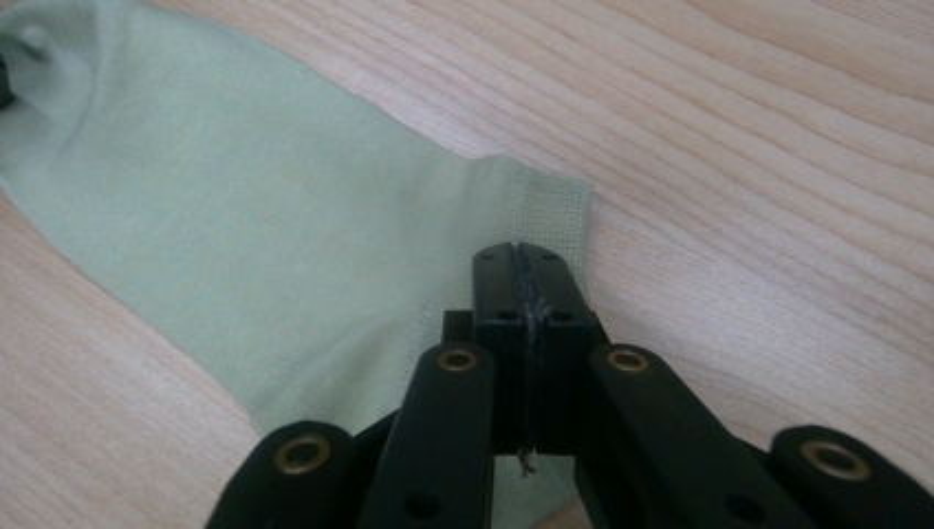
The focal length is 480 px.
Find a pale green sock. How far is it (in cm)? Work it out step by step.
Pixel: (276, 223)
Endpoints: (197, 361), (319, 78)
Span in pixels = √((319 − 197)² + (361 − 78)²) = 308 px
Physical span ≈ 8.2 cm
Distance = focal length × physical span / span in pixels = 480 × 8.2 / 308 = 12.8 cm
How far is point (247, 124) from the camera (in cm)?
13.1
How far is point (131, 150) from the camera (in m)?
0.128
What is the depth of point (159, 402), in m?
0.112
